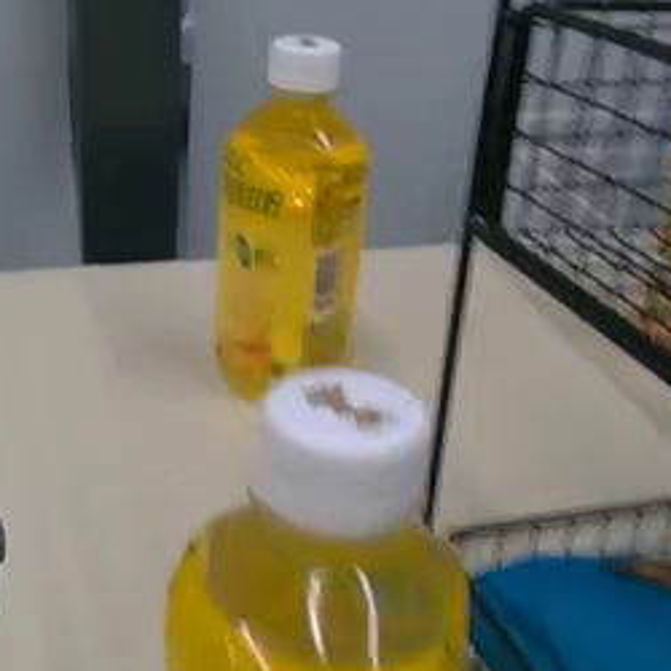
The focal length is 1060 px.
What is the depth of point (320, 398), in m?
0.186
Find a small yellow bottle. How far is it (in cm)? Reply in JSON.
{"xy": [291, 213], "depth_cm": 44.3}
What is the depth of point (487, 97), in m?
0.245
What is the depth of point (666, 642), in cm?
25.2
